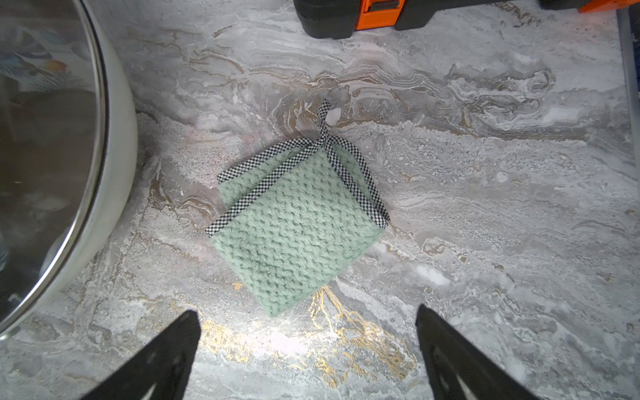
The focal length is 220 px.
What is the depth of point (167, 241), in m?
0.228
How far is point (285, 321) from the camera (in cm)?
22.0
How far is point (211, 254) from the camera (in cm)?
22.6
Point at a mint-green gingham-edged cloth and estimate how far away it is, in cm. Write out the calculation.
Pixel: (305, 218)
Endpoints: (226, 261), (365, 164)
Span in the image = sqrt((365 - 226)**2 + (261 - 164)**2) = 169 px
True span ~ 15.5 cm
Distance from the camera = focal length * true span / span in the image = 220 * 15.5 / 169 = 20.2 cm
